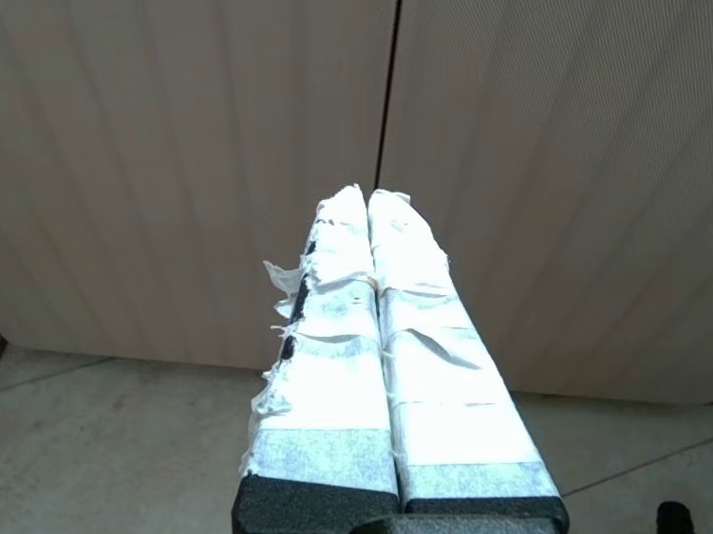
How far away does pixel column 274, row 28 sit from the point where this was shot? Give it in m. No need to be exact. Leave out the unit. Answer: 0.35
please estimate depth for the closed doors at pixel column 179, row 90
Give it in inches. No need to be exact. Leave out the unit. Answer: 15
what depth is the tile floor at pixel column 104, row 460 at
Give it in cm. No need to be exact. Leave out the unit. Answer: 73
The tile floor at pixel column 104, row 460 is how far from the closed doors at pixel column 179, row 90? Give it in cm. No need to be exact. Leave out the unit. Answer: 52
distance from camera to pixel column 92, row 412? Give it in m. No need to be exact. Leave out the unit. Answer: 0.76
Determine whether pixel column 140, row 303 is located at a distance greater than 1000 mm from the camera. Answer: No
